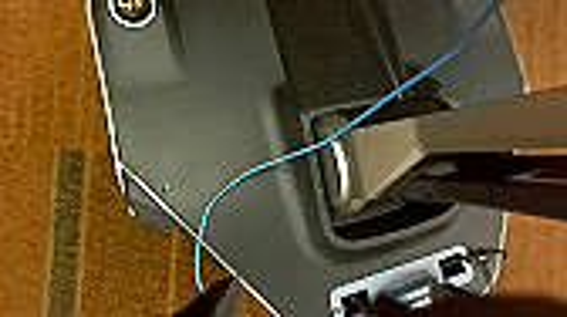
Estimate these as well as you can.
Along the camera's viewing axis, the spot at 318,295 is 39.2 centimetres out.
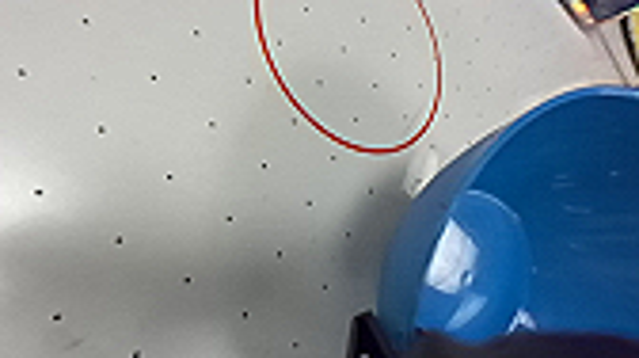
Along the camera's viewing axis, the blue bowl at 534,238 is 20.2 centimetres out.
